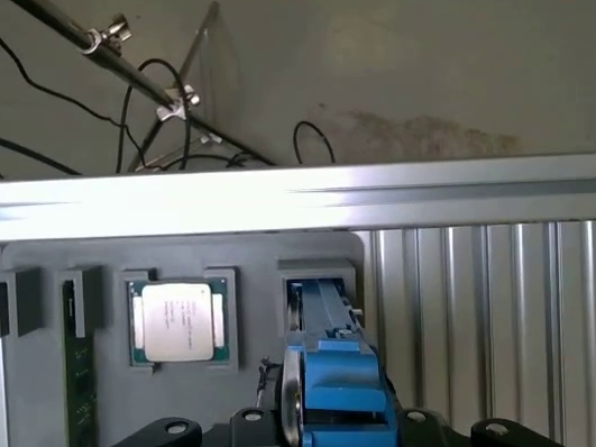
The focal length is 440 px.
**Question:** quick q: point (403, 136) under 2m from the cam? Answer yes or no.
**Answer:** yes

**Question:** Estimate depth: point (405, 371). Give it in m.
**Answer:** about 0.260m

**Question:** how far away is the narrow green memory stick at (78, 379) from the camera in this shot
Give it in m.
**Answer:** about 0.233m

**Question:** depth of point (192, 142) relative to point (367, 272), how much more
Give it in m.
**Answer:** about 0.752m

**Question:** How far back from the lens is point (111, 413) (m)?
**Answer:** about 0.253m

